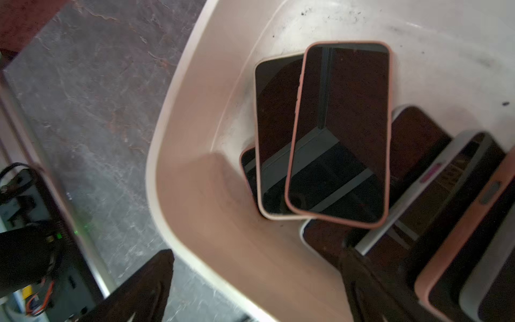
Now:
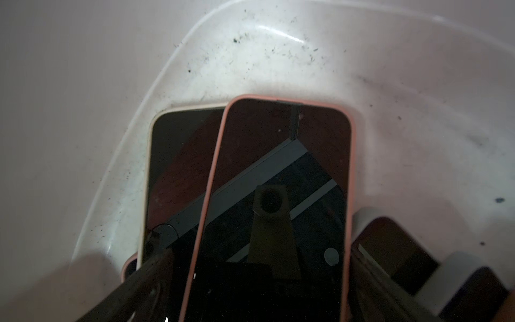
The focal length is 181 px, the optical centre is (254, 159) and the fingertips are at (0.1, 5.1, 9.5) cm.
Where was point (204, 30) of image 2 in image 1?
[284, 8]
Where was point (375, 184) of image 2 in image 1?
[406, 99]
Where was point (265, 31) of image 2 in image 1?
[323, 4]
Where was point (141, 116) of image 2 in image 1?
[247, 64]
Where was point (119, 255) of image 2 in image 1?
[232, 155]
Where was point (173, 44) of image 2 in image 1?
[268, 17]
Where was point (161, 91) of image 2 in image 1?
[258, 49]
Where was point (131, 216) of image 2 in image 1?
[238, 131]
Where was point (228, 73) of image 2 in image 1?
[299, 35]
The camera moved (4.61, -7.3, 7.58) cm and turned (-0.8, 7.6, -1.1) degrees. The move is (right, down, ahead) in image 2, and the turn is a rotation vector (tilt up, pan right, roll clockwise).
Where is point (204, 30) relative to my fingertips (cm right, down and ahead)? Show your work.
Same point in image 1: (284, 8)
Lens distortion: small
Corrected for the turn = (284, 8) rotated by (0.8, -7.6, 1.1) degrees = (263, 6)
Disparity in x = 263 - 204 = 59 px
Pixels from centre = 263 - 254 = 9 px
Depth = (focal length × move right - pixels from centre × move ahead) / disparity = (181 × 4.61 - 9 × 7.58) / 59 = (834.41 - 68.22) / 59 = 766.19 / 59 = 13.0 cm
Right of the camera ≈ -3.6 cm
Down from the camera ≈ -8.7 cm
Offset = (right, down, depth) - fingertips = (-3.6, -8.7, 13.0) - (0.1, 5.1, 9.5) = (-3.7, -13.8, 3.5) cm
Between the fingers? no
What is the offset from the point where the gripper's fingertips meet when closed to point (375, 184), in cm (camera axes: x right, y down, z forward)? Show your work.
Same point in image 1: (406, 99)
Lens distortion: small, but non-square pixels can throw off triangulation
Depth ≈ 12.5 cm
Right of the camera = (x - centre x) × depth / focal length = (375 - 254) × 12.5 / 181 = 8.4 cm
Down from the camera = (y - centre y) × depth / focal length = (184 - 159) × 12.5 / 181 = 1.7 cm
Offset = (right, down, depth) - fingertips = (8.4, 1.7, 12.5) - (0.1, 5.1, 9.5) = (8.3, -3.4, 3.0) cm
Between the fingers? no
